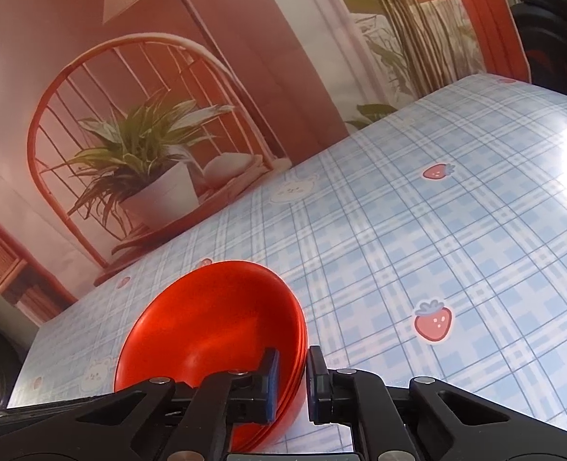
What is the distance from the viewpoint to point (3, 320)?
3.801 ft

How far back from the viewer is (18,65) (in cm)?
42.9

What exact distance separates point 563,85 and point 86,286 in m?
1.09

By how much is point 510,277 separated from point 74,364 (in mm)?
509

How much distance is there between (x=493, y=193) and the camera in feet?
0.83

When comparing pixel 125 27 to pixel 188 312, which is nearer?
pixel 188 312

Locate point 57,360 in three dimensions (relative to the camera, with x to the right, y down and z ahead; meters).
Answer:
(-0.354, 0.190, 0.451)

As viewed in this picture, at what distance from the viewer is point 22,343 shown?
1.23 m

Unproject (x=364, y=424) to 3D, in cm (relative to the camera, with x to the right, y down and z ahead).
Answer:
(1.7, 3.9, 6.4)

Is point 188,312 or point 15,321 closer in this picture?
point 188,312

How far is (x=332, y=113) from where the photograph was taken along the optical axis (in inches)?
22.62

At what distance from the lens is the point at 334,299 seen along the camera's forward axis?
26.4cm

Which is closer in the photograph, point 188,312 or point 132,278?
point 188,312

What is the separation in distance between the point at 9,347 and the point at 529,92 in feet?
5.71

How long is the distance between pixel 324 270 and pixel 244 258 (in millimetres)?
108

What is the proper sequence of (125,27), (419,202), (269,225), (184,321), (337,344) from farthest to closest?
1. (125,27)
2. (269,225)
3. (419,202)
4. (337,344)
5. (184,321)

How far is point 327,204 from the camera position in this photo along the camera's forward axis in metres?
0.37

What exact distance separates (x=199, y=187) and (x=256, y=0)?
1.066ft

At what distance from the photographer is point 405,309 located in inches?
8.78

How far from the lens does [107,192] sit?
583 mm

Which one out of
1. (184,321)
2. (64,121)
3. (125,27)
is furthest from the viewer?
(64,121)

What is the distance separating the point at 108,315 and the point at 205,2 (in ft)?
1.55

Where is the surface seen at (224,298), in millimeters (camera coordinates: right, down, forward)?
(-34, 38, 199)
